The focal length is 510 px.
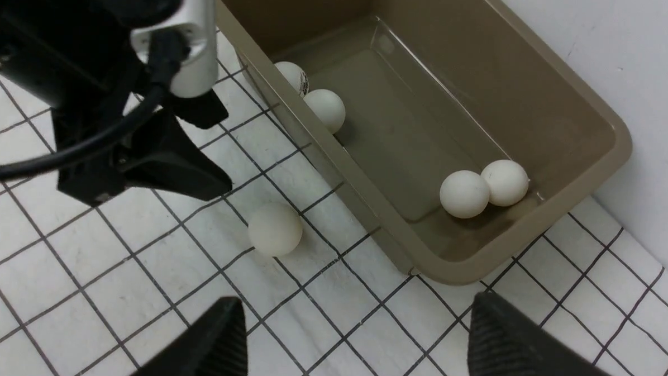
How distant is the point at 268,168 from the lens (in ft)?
1.384

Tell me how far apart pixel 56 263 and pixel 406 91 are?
329 mm

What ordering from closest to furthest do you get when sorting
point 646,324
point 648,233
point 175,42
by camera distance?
point 175,42 → point 646,324 → point 648,233

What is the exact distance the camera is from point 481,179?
1.350 ft

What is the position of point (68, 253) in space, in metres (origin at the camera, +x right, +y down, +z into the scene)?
(-0.185, 0.046, 0.357)

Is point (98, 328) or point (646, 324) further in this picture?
point (646, 324)

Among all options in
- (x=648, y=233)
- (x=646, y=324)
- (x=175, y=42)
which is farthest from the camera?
(x=648, y=233)

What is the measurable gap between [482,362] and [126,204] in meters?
0.333

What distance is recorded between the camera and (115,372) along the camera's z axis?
1.069 feet

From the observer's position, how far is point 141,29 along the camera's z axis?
0.609 ft

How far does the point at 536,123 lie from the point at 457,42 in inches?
4.09

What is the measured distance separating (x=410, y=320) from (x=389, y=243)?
0.199 ft

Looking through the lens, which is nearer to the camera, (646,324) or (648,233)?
(646,324)

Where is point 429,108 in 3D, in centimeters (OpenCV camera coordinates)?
(9.2, -7.7, 48.7)

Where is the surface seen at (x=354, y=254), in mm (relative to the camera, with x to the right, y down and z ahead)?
(17, 53, 398)

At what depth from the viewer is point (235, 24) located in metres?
0.371

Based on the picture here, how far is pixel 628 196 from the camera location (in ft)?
1.471

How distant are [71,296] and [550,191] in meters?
0.381

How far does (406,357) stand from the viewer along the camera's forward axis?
366 millimetres

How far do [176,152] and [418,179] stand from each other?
24.7 cm

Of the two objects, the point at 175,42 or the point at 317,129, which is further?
the point at 317,129

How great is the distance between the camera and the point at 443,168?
1.491 ft

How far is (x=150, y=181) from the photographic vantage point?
10.72 inches
